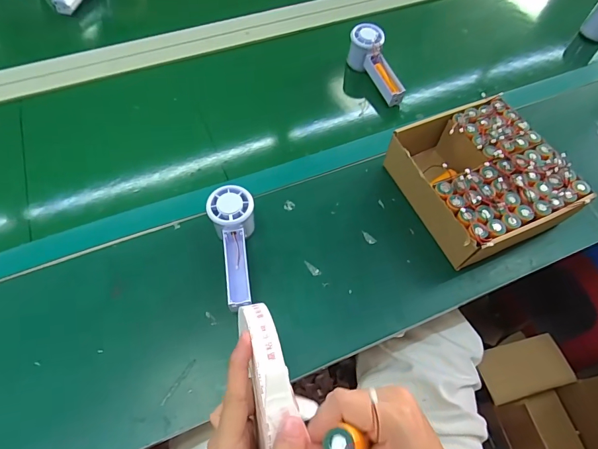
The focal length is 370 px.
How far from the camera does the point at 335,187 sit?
0.545m

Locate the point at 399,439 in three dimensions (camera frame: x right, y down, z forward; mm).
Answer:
(61, 131, 228)

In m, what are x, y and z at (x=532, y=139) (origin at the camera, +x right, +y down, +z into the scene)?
(0.320, -0.116, 0.512)

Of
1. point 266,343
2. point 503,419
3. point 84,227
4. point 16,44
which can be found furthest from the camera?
point 16,44

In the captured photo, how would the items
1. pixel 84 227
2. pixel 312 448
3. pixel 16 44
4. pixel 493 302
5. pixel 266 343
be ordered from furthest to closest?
pixel 493 302 → pixel 16 44 → pixel 84 227 → pixel 266 343 → pixel 312 448

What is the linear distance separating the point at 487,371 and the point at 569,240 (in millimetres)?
640

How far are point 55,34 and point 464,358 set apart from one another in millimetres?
1292

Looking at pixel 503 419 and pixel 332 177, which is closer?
pixel 332 177

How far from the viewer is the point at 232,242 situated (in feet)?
1.530

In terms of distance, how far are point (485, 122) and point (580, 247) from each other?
21.2cm

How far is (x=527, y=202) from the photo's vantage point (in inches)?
18.10

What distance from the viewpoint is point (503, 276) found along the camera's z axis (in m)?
0.491

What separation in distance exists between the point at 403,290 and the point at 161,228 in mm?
332

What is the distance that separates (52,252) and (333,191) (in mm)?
395

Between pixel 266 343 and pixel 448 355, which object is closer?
pixel 266 343

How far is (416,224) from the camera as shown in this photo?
0.523 m

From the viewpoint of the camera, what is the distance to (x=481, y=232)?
17.15 inches

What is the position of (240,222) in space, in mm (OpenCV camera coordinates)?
(-73, -3, 464)

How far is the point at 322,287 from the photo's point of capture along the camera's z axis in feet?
1.577

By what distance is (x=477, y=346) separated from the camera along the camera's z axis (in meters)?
0.597

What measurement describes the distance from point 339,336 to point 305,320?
0.045m

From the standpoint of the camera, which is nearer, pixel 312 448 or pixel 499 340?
pixel 312 448

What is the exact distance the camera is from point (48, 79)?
0.678m
